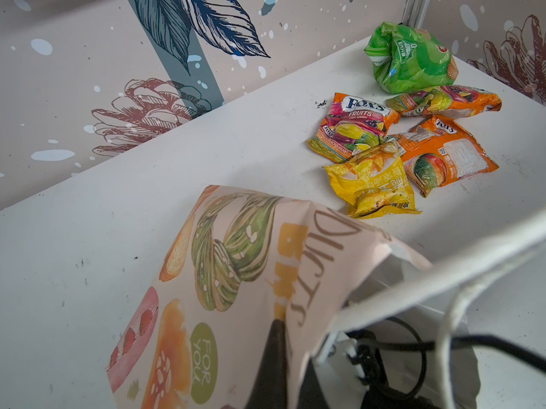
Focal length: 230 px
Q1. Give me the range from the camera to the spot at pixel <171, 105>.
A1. Around 0.528 meters

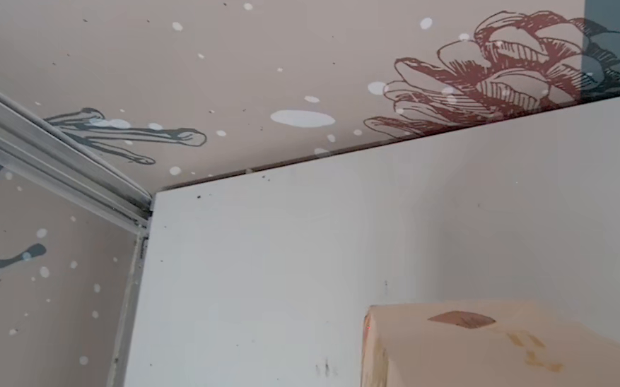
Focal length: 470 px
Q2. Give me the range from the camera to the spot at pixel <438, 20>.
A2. Around 0.399 meters

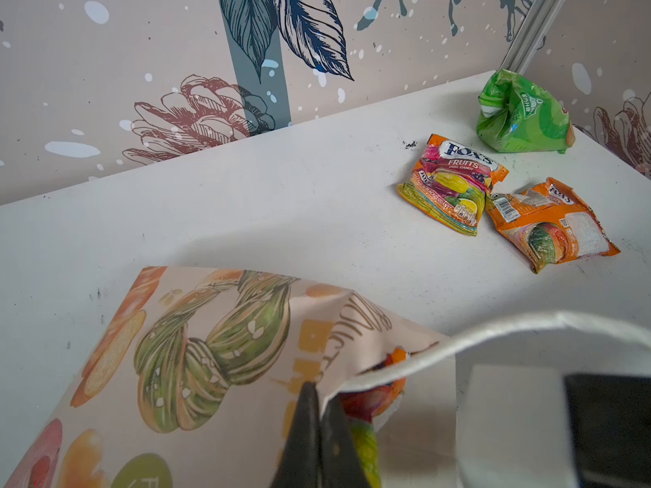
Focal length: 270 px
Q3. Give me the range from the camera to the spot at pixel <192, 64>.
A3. Around 0.414 meters

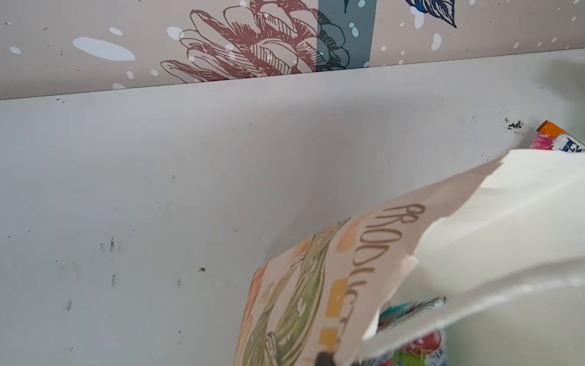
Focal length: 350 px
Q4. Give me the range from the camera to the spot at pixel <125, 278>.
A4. Around 0.380 meters

